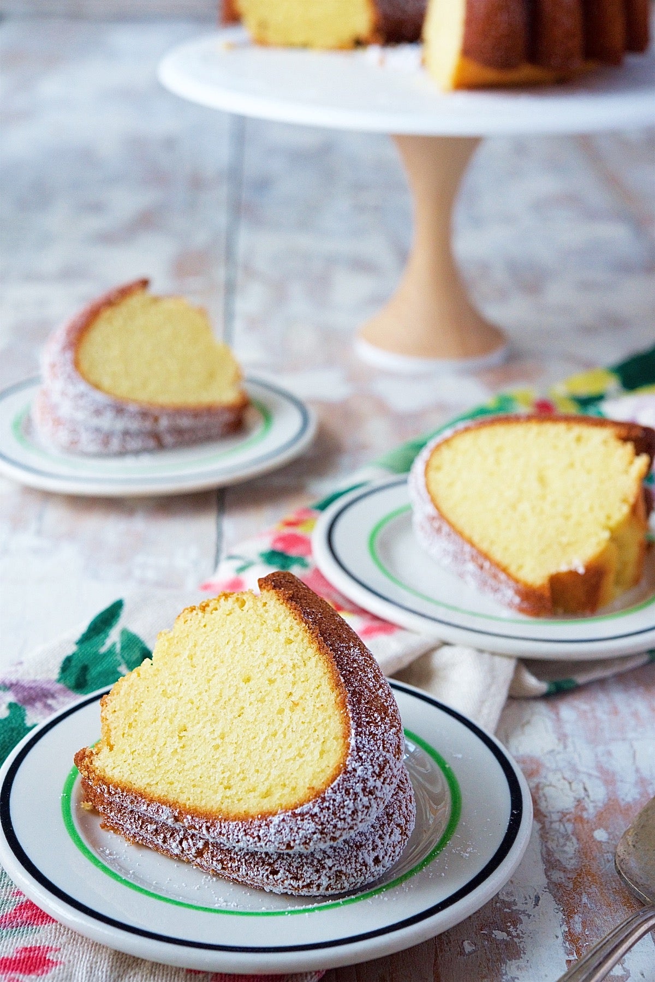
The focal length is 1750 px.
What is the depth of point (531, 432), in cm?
75.6
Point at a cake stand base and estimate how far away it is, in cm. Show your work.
Pixel: (431, 275)
Endpoints: (429, 369), (435, 137)
Size in the image = √((435 − 429)² + (369 − 137)²) = 232 px
Real size ≈ 14.3 cm
Distance = focal length × real size / size in the image = 1750 × 14.3 / 232 = 107.9 cm
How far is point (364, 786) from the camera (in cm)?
52.3
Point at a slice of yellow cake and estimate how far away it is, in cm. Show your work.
Pixel: (258, 746)
Endpoints: (117, 684), (411, 814)
Size in the image = √((411 − 117)² + (814 − 684)²) = 321 px
Real size ≈ 9.9 cm
Distance = focal length × real size / size in the image = 1750 × 9.9 / 321 = 54.0 cm
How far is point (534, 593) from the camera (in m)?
0.693
